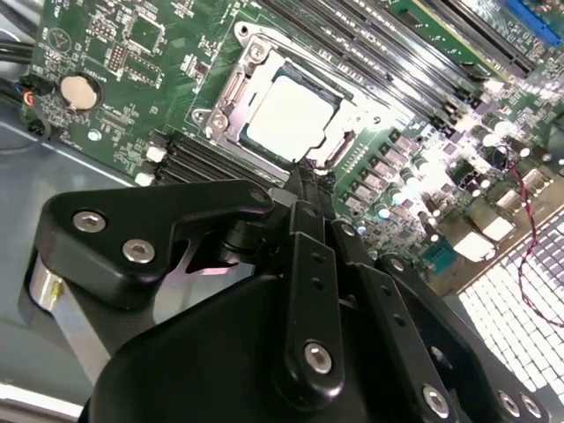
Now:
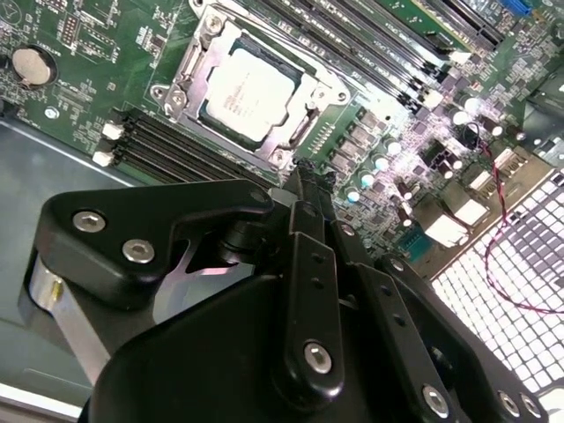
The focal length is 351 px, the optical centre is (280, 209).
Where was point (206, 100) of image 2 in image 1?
[247, 123]
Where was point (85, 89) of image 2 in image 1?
[128, 113]
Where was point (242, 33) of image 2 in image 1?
[286, 61]
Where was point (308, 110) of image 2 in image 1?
[345, 133]
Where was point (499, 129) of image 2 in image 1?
[526, 150]
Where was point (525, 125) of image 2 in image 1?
[550, 146]
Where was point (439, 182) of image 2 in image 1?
[465, 199]
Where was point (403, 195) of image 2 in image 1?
[431, 212]
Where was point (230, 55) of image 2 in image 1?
[273, 81]
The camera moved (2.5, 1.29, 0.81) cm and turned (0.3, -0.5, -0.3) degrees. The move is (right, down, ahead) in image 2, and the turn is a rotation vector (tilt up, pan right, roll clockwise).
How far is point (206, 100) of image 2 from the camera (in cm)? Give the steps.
Match in image 1: (247, 123)
Lens distortion: small
Corrected for the turn = (247, 123) rotated by (-0.3, 0.5, 0.3) degrees = (251, 125)
Disparity in x = 251 - 206 = 45 px
Pixels from centre = 251 - 280 = -29 px
Depth = (focal length * move right - pixels from centre * move ahead) / disparity = (351 * 2.5 - (-29) * 0.81) / 45 = (877.5 - (-23.49)) / 45 = 900.99 / 45 = 20.0 cm
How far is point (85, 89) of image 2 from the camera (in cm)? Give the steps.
Match in image 1: (128, 113)
Lens distortion: small
Corrected for the turn = (128, 113) rotated by (-0.3, 0.5, 0.3) degrees = (132, 115)
Disparity in x = 132 - 85 = 47 px
Pixels from centre = 132 - 280 = -148 px
Depth = (focal length * move right - pixels from centre * move ahead) / disparity = (351 * 2.5 - (-148) * 0.81) / 47 = (877.5 - (-119.88)) / 47 = 997.38 / 47 = 21.2 cm
